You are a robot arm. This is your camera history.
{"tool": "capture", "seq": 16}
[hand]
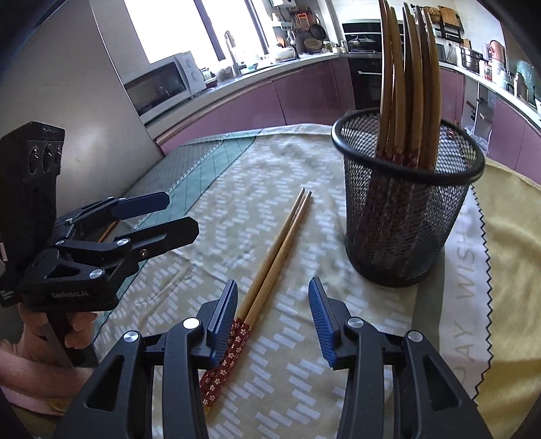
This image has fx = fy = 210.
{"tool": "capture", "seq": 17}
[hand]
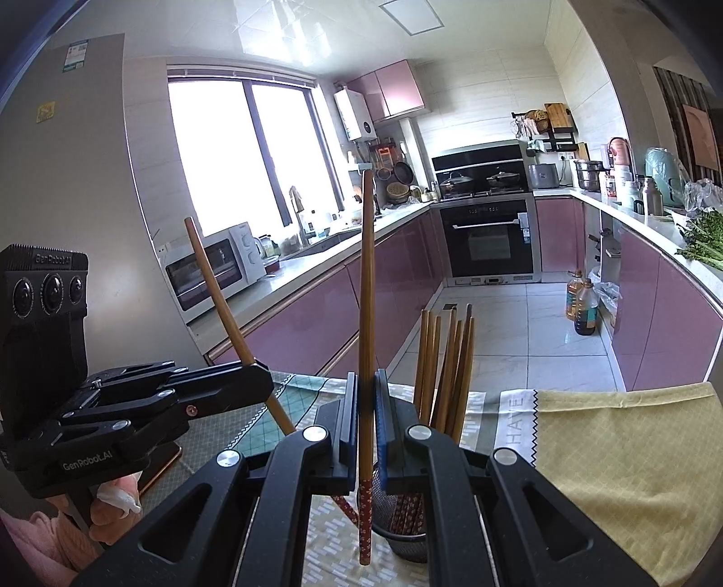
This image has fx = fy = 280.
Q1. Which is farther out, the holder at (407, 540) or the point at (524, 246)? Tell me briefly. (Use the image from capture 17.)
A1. The farther one is the point at (524, 246).

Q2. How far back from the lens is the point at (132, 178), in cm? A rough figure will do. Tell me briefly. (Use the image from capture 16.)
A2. Its depth is about 44 cm.

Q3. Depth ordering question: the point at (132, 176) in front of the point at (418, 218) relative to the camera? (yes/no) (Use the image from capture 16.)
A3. no

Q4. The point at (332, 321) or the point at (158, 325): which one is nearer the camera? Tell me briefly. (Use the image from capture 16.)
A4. The point at (332, 321), by the look of it.

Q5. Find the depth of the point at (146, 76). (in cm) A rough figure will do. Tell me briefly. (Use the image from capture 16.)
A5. Approximately 55 cm.

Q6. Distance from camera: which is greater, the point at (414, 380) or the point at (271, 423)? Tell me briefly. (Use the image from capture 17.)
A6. The point at (414, 380) is the more distant one.

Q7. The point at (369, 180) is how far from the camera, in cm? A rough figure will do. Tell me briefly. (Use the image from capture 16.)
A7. About 9 cm from the camera.

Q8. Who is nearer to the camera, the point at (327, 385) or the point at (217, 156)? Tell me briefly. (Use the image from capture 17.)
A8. The point at (327, 385) sits closer.

